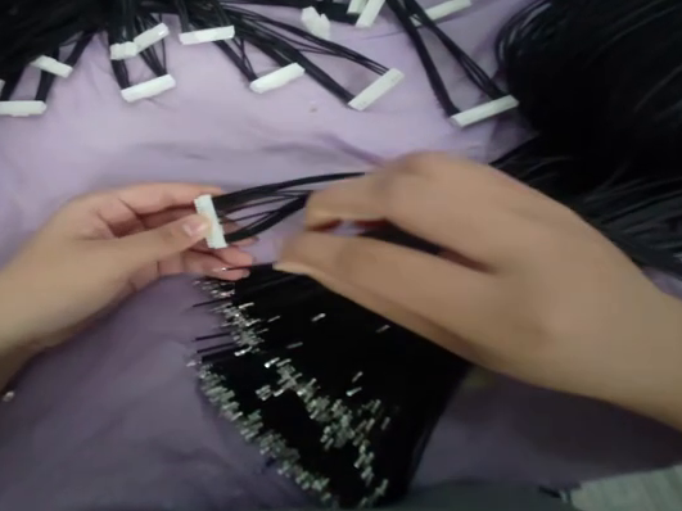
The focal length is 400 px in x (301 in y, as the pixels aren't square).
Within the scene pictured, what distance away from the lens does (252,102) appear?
8.63 inches

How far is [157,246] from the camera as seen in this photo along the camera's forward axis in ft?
0.537

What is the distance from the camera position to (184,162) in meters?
0.208

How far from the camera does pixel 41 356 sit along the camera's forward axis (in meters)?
0.191

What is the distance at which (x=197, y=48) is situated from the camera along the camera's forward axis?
0.676ft

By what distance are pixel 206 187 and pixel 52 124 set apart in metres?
0.111

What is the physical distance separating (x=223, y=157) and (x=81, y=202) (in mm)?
89

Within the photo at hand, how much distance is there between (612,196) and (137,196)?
21.3 centimetres

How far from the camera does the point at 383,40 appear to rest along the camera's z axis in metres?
0.243

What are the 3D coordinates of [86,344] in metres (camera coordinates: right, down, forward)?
(-0.126, 0.066, 0.198)

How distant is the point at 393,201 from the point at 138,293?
0.475ft

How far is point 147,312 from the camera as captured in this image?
20.5cm

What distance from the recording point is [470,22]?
25.2 centimetres

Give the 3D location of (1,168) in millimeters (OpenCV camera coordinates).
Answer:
(-178, -56, 170)

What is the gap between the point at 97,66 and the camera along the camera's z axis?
0.609 ft

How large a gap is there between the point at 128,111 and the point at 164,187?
0.079 m

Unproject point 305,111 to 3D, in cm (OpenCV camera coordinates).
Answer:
(-1.5, -10.7, 22.9)
